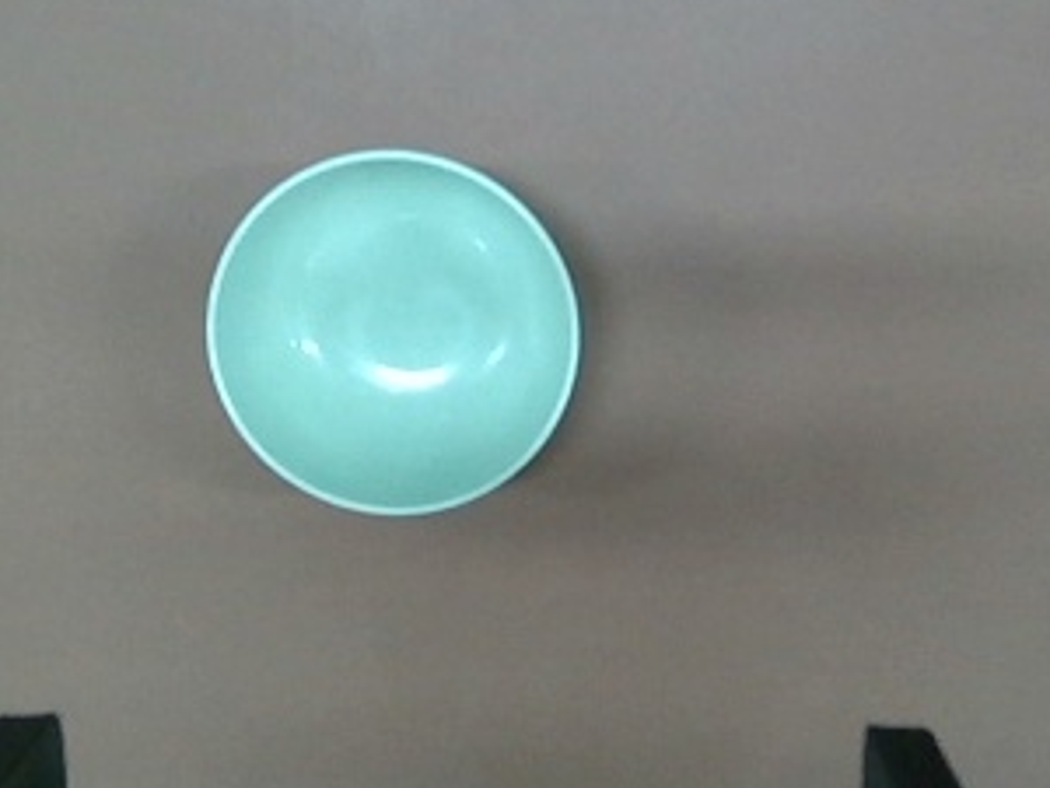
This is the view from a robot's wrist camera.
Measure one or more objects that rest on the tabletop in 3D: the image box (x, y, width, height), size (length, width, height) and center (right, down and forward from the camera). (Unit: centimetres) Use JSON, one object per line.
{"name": "mint green bowl", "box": [206, 151, 375, 364], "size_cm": [13.6, 13.4, 3.3], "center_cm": [-5.0, -2.6, 53.0]}

